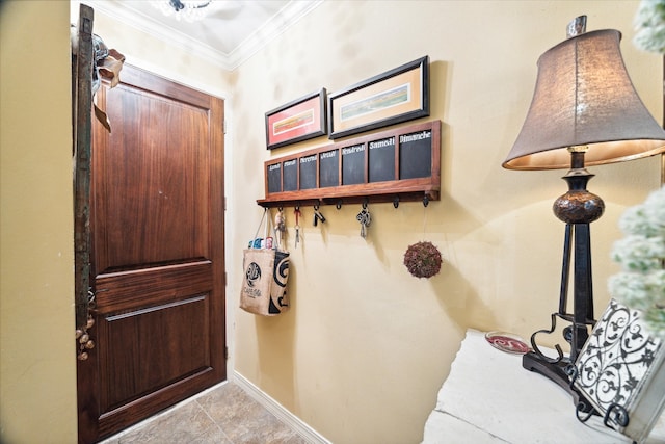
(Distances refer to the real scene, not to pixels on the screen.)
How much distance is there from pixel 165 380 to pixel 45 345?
1656mm

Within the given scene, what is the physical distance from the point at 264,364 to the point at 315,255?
93 centimetres

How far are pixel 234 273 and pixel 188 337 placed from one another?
514mm

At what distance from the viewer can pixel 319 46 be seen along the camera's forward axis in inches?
55.1

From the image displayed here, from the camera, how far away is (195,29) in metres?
1.67

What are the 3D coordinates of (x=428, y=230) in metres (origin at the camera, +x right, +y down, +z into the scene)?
(0.39, 0.03, 1.07)

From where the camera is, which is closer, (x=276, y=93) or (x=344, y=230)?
(x=344, y=230)

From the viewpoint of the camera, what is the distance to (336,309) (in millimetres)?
1377

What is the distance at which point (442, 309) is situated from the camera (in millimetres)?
1034

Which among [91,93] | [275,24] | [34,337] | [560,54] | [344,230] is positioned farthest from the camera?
[275,24]

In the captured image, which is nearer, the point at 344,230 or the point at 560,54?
the point at 560,54

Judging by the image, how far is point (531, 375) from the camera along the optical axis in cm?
68

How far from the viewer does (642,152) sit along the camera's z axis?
2.06 feet

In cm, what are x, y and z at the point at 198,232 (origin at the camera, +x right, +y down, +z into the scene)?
(-95, 7, 186)

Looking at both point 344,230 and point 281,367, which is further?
point 281,367

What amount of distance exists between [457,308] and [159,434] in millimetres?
1859

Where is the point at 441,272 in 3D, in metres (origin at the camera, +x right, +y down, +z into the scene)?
(0.43, 0.20, 1.03)

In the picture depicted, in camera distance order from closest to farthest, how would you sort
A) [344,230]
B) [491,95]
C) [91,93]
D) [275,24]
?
[91,93]
[491,95]
[344,230]
[275,24]

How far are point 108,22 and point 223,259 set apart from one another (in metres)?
1.57

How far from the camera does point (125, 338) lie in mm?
1573

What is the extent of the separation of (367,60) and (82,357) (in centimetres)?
163

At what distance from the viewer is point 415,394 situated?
43.6 inches

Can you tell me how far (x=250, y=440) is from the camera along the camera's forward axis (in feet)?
4.98
